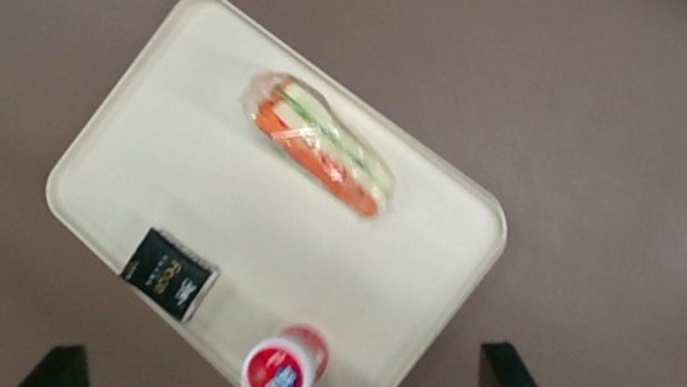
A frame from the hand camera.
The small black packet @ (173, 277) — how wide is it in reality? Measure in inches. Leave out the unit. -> 2.0
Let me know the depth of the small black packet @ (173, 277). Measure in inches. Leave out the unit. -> 23.3
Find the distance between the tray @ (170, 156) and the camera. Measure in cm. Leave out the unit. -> 63.9
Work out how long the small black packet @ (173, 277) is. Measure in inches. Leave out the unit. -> 2.9
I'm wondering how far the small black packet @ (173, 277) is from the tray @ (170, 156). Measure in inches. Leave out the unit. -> 4.6
